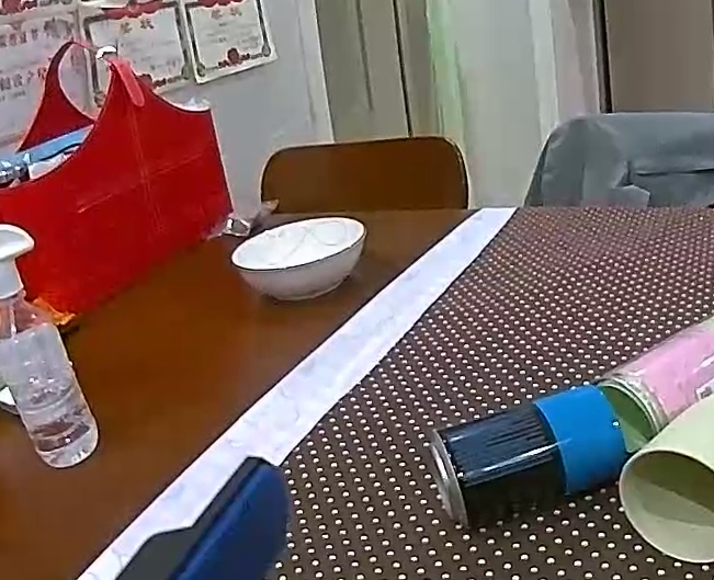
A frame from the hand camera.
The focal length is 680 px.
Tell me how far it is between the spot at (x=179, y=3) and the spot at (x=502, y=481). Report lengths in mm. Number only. 1245
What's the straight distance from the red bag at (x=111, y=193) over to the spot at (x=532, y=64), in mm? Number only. 1899
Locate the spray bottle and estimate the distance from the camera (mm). (x=29, y=352), 542 mm
